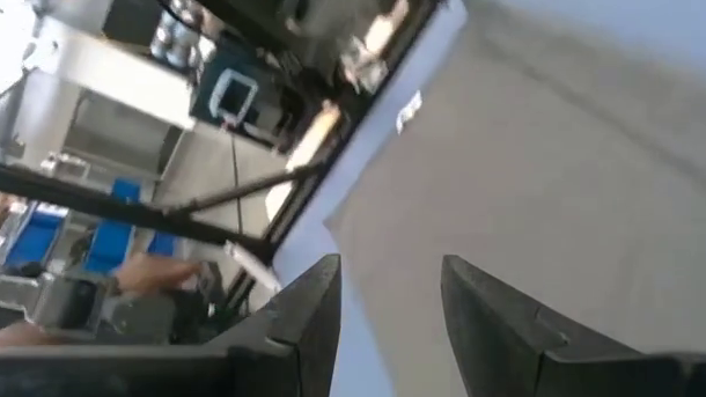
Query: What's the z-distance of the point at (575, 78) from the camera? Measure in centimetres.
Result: About 36.8 cm from the camera.
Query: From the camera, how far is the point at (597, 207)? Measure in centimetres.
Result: It's roughly 31.4 cm from the lens.
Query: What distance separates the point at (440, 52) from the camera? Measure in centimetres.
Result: The depth is 55.4 cm.
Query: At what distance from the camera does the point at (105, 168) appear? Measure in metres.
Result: 4.638 m, roughly.
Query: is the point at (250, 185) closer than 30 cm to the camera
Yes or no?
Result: no
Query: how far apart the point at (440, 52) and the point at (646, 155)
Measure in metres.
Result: About 0.332 m.
